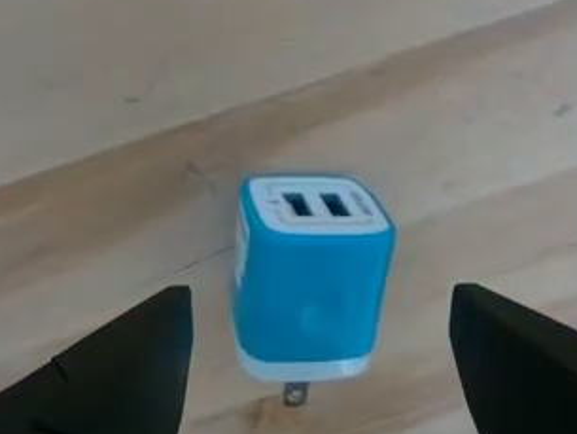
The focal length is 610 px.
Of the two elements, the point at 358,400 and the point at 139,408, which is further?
the point at 358,400

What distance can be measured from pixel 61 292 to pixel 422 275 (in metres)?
0.10

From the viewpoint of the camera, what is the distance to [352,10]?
0.13 meters

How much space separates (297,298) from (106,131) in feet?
0.18

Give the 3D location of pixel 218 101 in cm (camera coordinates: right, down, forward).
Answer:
(-1.6, -2.6, 13.7)

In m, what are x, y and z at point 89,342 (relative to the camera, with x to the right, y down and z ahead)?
(-0.026, 0.016, 0.079)

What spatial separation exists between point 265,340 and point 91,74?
67 millimetres

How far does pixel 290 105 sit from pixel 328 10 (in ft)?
0.07

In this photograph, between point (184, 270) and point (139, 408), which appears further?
point (184, 270)

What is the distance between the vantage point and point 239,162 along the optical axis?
0.478 ft

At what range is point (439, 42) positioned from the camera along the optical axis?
141 millimetres

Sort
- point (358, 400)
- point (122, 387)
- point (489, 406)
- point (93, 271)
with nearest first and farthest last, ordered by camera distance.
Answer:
point (122, 387), point (489, 406), point (93, 271), point (358, 400)

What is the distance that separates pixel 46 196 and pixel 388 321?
100mm

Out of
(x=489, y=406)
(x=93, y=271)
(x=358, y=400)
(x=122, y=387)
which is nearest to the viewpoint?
(x=122, y=387)

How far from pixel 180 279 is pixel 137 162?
0.04 meters

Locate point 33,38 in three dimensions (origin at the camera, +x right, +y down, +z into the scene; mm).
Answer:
(-53, -36, 123)

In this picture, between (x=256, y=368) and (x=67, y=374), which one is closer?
(x=67, y=374)

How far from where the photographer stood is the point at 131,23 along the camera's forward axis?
125 millimetres

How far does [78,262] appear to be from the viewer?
15.0 cm

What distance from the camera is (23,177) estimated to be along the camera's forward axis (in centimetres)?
13.7

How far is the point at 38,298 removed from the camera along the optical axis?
0.501 ft

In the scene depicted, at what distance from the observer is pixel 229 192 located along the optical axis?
0.15 metres

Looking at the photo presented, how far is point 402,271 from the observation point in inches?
6.77
